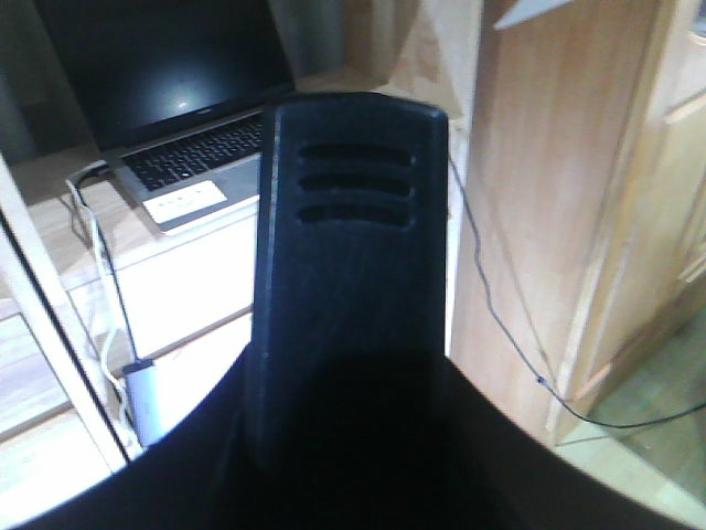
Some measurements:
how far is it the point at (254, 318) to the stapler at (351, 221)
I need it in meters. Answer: ~0.024 m
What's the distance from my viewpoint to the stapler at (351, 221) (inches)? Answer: 3.8 in.
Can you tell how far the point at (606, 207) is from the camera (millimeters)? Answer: Roughly 800 mm from the viewpoint.
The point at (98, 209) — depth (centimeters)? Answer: Somewhere near 61.8 cm.
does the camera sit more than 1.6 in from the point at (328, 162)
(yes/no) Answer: yes
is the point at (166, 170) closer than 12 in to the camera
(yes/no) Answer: no
